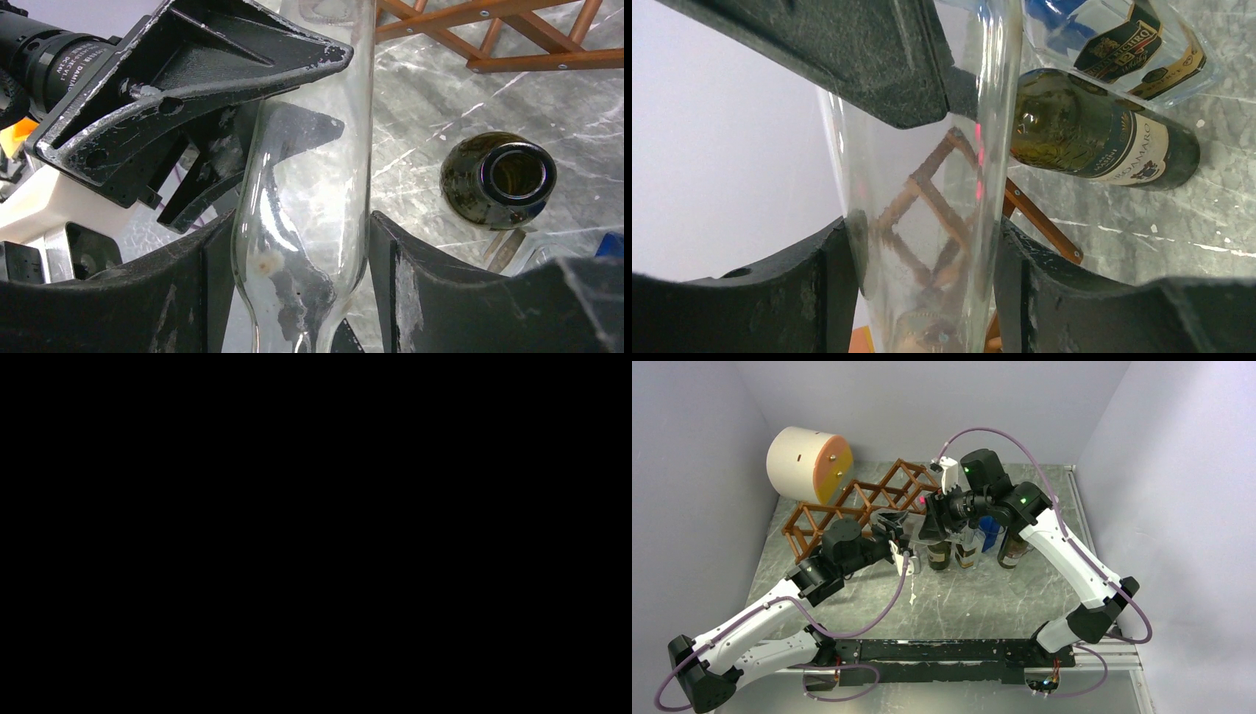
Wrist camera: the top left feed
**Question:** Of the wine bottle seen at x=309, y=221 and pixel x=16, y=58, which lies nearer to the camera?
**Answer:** the wine bottle seen at x=309, y=221

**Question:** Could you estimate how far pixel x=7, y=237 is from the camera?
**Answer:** around 13.6 cm

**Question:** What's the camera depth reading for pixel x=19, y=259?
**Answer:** around 13.1 cm

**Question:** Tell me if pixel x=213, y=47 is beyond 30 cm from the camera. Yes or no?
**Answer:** no

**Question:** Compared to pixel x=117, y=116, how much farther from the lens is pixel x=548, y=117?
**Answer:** around 25.9 cm

